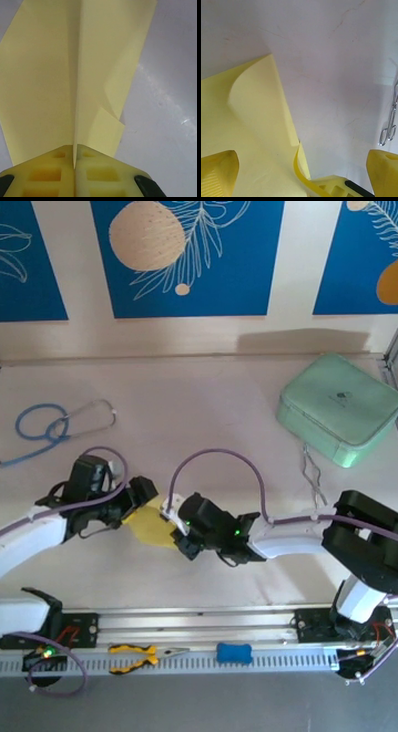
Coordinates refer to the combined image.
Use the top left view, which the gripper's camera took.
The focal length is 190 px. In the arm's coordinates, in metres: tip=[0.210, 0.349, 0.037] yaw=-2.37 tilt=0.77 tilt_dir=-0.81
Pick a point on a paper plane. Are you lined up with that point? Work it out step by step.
Paper plane: pixel (63, 67)
Going straight down, the gripper lands at: (73, 153)
Gap right in the image: about -0.009 m
Gap up in the image: about 0.057 m
Image right, in the arm's axes = (cos(yaw), sin(yaw)) = (cos(-2.37), sin(-2.37)) = (-0.717, -0.697)
Image up, in the arm's axes = (-sin(yaw), cos(yaw)) = (0.697, -0.717)
Move = gap right * image right + gap up * image up = -0.009 * (-0.717, -0.697) + 0.057 * (0.697, -0.717) = (0.046, -0.035) m
New position = tip + move = (0.210, 0.349) + (0.046, -0.035) = (0.256, 0.314) m
Distance to move = sqrt(0.046^2 + (-0.035)^2) = 0.058 m
Lined up (within 0.02 m)? 0.058 >= 0.02, so no
